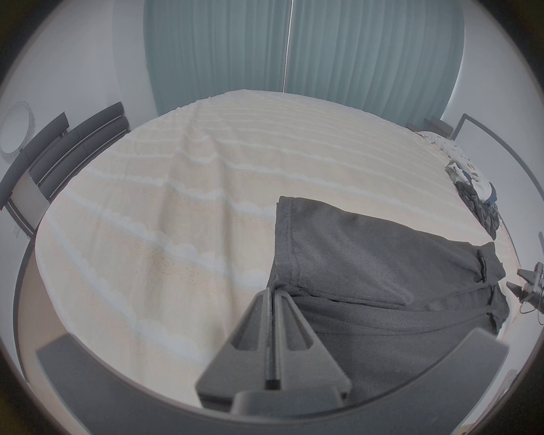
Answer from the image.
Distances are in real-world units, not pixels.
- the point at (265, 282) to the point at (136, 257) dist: 13.0 cm
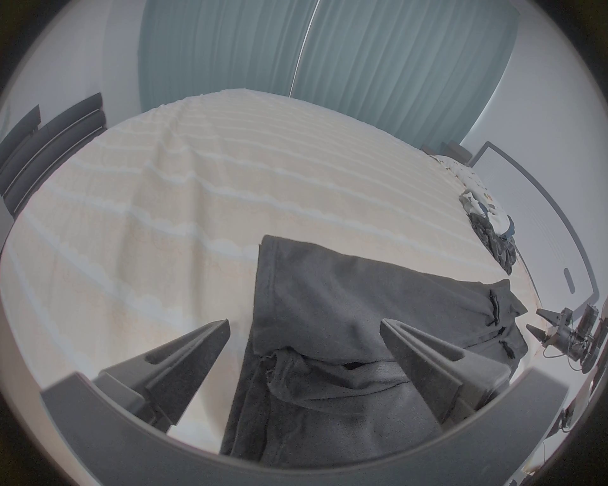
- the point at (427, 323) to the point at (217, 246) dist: 22.2 cm
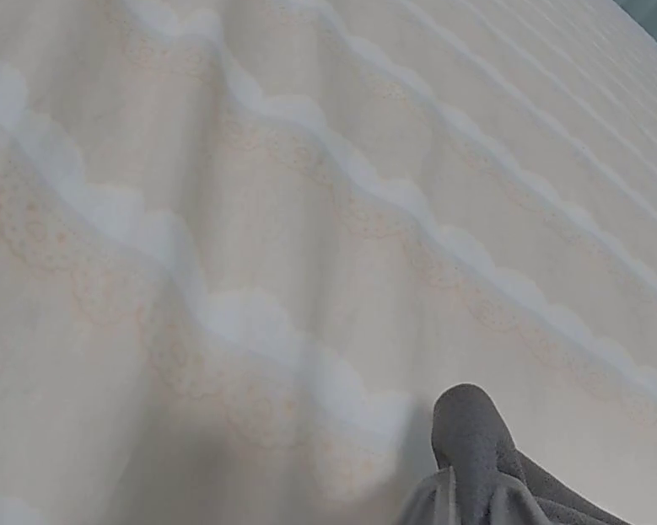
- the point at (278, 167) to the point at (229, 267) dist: 4.2 cm
